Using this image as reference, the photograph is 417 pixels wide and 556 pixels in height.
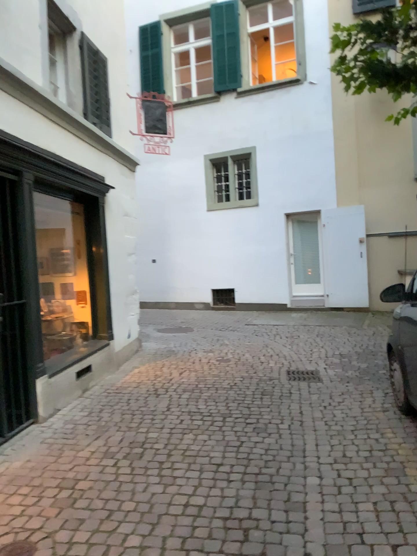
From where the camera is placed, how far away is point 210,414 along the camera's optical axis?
13.3ft

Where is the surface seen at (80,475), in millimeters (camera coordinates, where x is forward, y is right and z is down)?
(2975, -822, 1317)

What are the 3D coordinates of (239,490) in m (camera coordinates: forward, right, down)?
(2.73, 0.19, 1.30)

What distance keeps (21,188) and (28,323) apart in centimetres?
119

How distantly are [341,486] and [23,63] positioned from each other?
4.24 meters

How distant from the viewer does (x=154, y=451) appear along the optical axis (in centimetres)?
331

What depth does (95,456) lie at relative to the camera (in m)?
3.26

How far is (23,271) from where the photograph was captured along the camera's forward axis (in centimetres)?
406

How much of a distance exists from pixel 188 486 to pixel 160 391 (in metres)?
2.02

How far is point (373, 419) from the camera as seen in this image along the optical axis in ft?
12.3

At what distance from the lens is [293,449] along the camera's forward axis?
3.29 meters

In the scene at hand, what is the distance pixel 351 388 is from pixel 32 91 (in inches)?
165

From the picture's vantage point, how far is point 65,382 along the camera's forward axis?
4504 millimetres

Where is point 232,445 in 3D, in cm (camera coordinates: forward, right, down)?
(339, 18, 128)

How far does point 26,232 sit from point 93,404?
1.72 m

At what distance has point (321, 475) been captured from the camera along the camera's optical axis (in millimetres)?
2879

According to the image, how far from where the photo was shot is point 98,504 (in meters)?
2.63
